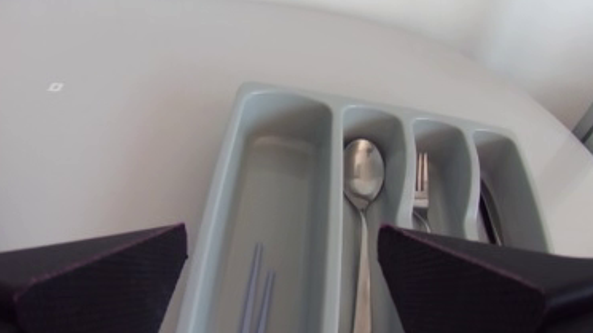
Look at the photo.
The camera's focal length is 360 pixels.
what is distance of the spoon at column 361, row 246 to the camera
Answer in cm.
29.0 cm.
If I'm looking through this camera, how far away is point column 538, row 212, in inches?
10.7 in.
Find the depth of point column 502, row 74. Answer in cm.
64.4 cm.
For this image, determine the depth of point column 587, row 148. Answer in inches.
17.9 in.
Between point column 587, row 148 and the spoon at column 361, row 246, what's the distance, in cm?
46.4 cm.
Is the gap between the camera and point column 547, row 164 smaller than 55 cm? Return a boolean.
True
